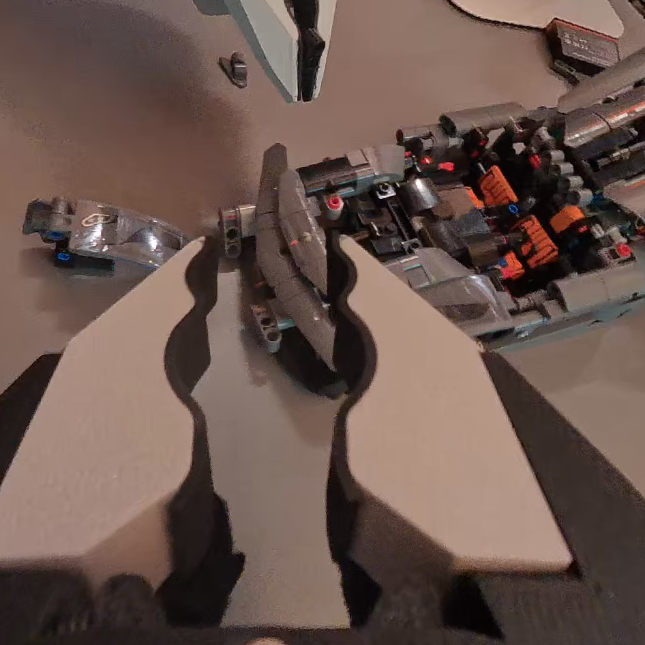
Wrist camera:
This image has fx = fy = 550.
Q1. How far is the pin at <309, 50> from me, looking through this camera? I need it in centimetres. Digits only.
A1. 21.8

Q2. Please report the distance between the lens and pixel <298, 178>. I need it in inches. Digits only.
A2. 9.3

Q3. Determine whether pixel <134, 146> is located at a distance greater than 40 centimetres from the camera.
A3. No.

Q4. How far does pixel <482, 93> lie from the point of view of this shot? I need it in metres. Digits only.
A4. 0.377

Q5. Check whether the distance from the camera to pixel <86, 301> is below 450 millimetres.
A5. Yes.

